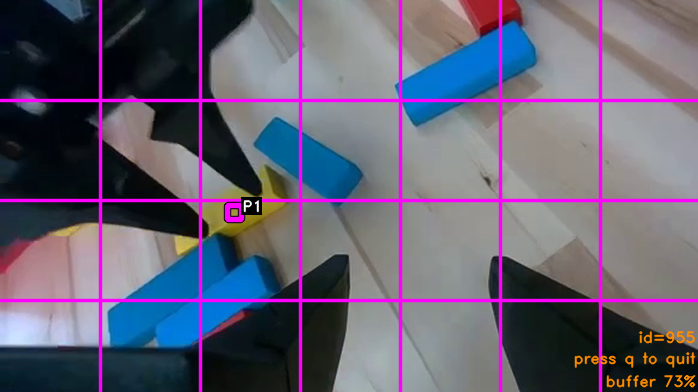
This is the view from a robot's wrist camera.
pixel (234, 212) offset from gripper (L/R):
10.3 centimetres left
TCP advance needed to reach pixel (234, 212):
12.2 centimetres
